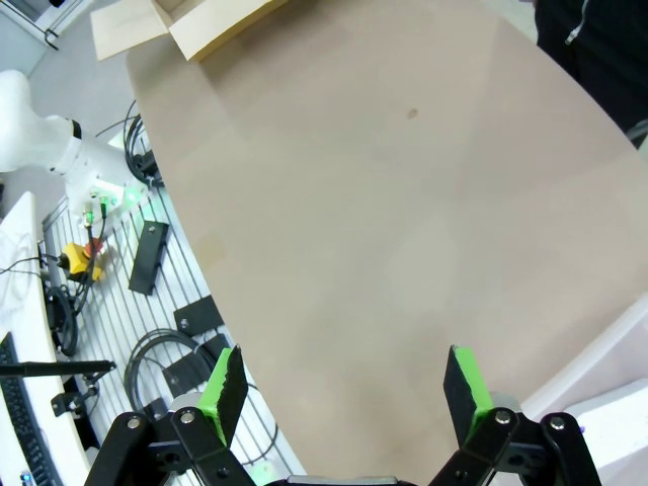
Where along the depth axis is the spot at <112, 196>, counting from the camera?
~72.3 centimeters
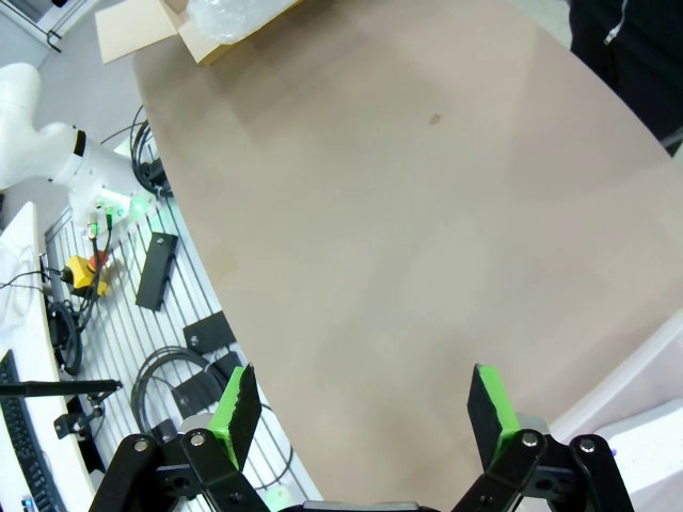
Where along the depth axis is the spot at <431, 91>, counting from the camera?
~46.5 centimeters
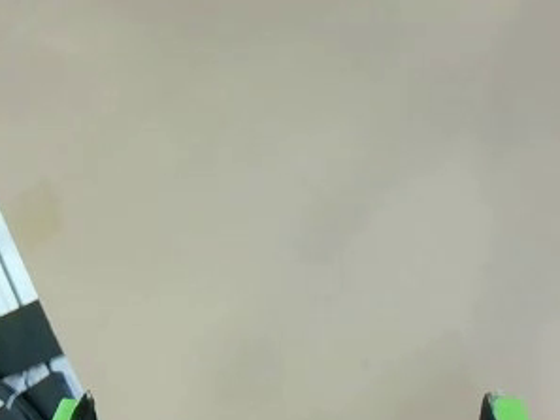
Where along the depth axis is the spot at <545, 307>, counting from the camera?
~39.3 centimeters
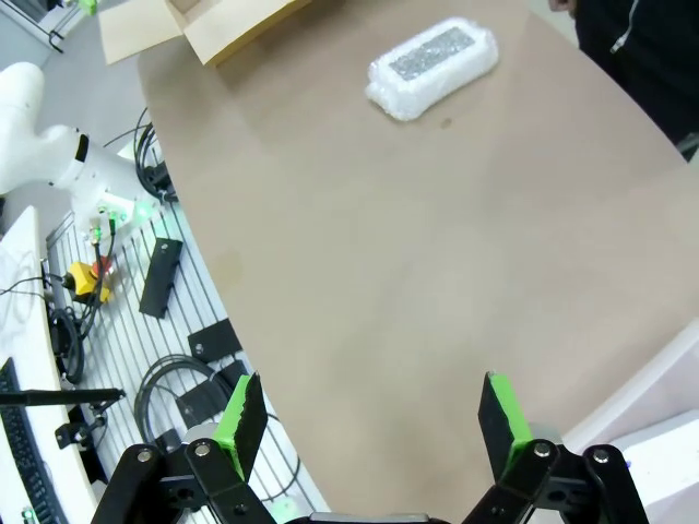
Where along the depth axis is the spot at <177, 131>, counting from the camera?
~58.2 centimeters
